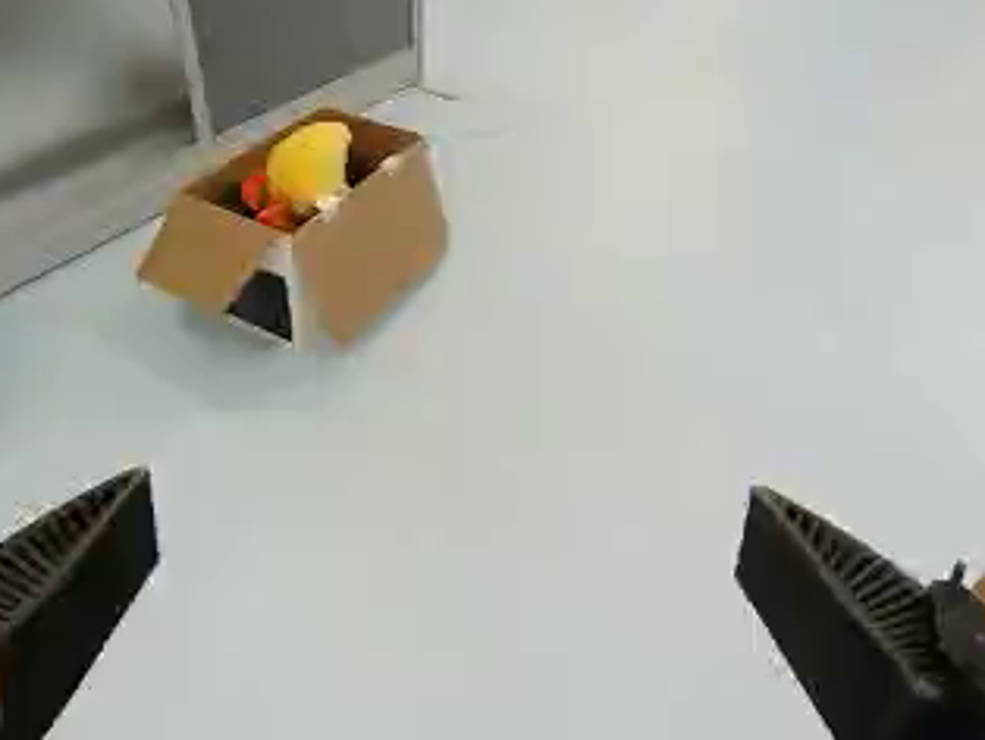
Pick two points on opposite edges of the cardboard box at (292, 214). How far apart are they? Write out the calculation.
Actual size ≈ 49.1 cm
Opposite edges: (207, 174), (423, 276)
Size in the image = sqrt((423 - 207)^2 + (276 - 174)^2) = 239 px
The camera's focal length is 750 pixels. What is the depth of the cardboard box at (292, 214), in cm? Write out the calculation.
Distance = focal length * actual size / size in the image = 750 * 49.1 / 239 = 154.1 cm
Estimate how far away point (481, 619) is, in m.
1.087
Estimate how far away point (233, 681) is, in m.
0.988
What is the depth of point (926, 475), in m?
1.292
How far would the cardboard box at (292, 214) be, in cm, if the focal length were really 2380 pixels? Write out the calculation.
Distance = focal length * actual size / size in the image = 2380 * 49.1 / 239 = 488.9 cm
